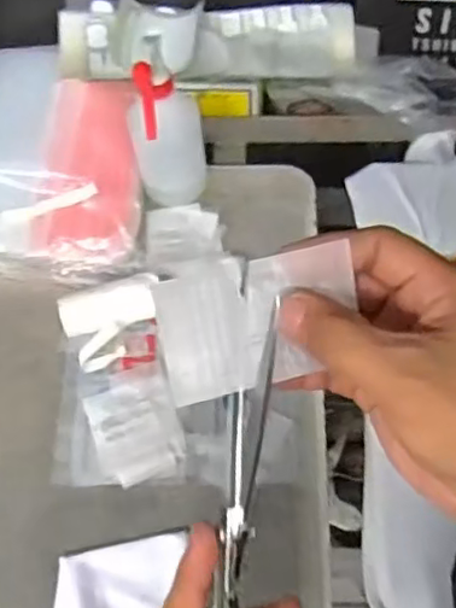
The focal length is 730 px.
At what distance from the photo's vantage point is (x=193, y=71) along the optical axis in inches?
32.64

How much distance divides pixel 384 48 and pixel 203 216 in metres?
0.297

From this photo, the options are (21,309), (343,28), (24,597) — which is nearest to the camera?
(24,597)

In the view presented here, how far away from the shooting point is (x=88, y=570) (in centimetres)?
63.2

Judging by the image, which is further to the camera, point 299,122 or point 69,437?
point 299,122

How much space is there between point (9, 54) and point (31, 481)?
20.95 inches

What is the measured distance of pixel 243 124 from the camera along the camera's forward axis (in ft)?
2.869

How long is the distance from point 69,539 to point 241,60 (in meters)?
0.538

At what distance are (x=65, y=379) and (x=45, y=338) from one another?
0.050 meters

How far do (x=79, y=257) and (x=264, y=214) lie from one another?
20.5 centimetres

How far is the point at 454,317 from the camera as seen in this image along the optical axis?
0.935ft

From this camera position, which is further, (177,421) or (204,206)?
(204,206)

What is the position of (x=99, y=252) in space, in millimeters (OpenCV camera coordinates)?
(-133, -53, 770)

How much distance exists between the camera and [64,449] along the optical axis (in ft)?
2.285

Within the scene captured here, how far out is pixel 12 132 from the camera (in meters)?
0.859

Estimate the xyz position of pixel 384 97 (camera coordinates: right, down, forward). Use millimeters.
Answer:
(169, -223, 787)

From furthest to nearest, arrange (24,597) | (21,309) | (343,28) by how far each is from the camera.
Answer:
(343,28)
(21,309)
(24,597)

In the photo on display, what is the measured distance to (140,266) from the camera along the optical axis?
0.766 metres

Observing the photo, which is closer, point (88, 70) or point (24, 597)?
point (24, 597)

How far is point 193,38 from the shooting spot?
0.804 meters

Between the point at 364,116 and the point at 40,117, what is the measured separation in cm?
37.8

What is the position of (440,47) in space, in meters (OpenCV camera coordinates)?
(0.248, -0.299, 0.848)

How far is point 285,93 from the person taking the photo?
0.858 meters
